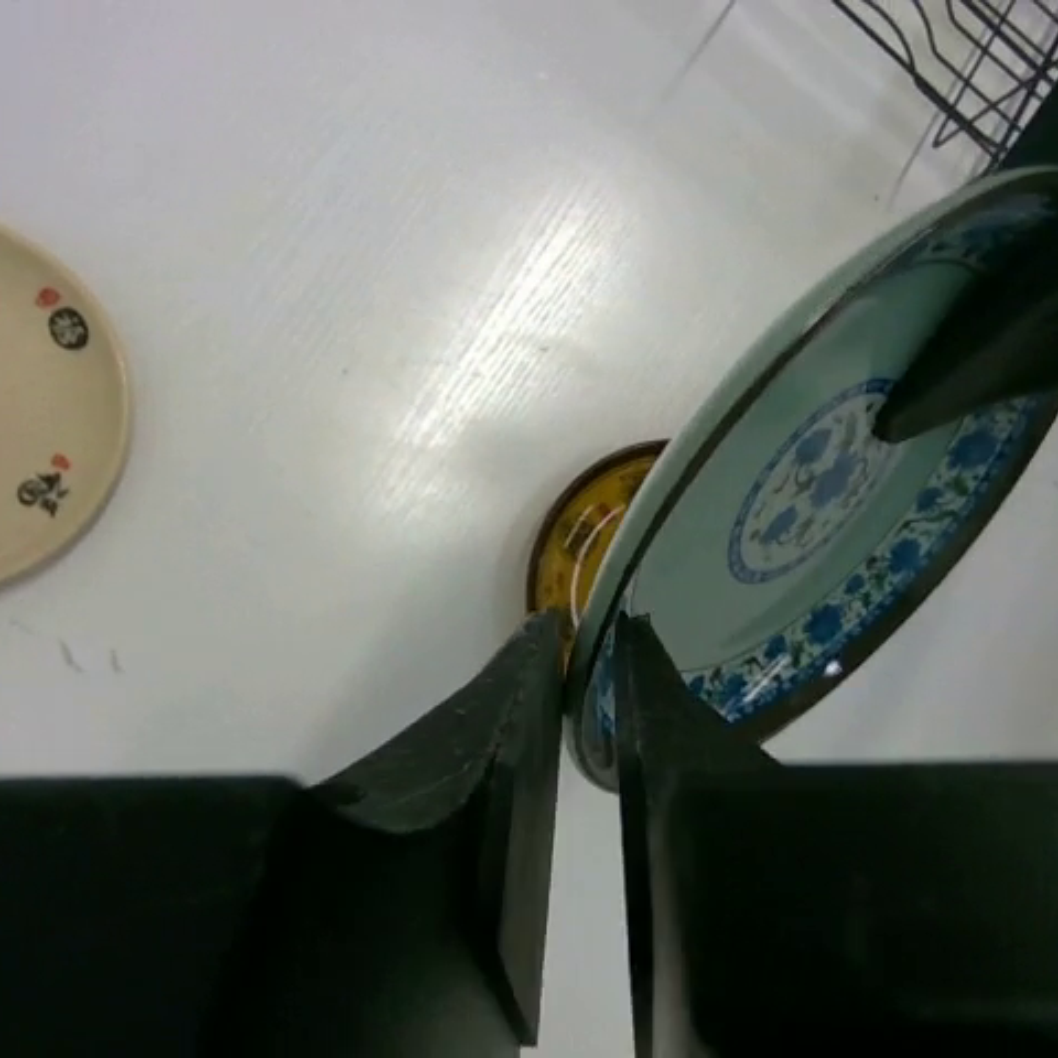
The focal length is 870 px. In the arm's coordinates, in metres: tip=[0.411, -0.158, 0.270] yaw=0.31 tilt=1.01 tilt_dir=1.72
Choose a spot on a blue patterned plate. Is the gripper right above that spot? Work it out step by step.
Blue patterned plate: pixel (783, 538)
Spot straight below the gripper: (588, 637)
Gap right in the picture: about 0.055 m
Gap up in the picture: about 0.022 m
Picture right, in the arm's axes = (cos(yaw), sin(yaw)) = (cos(0.31), sin(0.31)) = (0.952, 0.305)
Picture up, in the arm's axes = (-sin(yaw), cos(yaw)) = (-0.305, 0.952)
Move = gap right * picture right + gap up * picture up = 0.055 * (0.952, 0.305) + 0.022 * (-0.305, 0.952) = (0.046, 0.038) m
New position = tip + move = (0.411, -0.158) + (0.046, 0.038) = (0.457, -0.120) m
Length of the move = sqrt(0.046^2 + 0.038^2) = 0.060 m
Lined up (within 0.02 m)? 0.060 >= 0.02, so no
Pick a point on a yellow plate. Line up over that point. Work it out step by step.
Yellow plate: pixel (18, 364)
Spot straight below the gripper: (588, 637)
Gap right in the picture: about -0.184 m
Gap up in the picture: about 0.110 m
Picture right, in the arm's axes = (cos(yaw), sin(yaw)) = (cos(0.31), sin(0.31)) = (0.952, 0.305)
Picture up, in the arm's axes = (-sin(yaw), cos(yaw)) = (-0.305, 0.952)
Move = gap right * picture right + gap up * picture up = -0.184 * (0.952, 0.305) + 0.110 * (-0.305, 0.952) = (-0.209, 0.049) m
New position = tip + move = (0.411, -0.158) + (-0.209, 0.049) = (0.202, -0.109) m
Length of the move = sqrt((-0.209)^2 + 0.049^2) = 0.215 m
Lined up to begin with (within 0.02 m)? 0.215 >= 0.02, so no
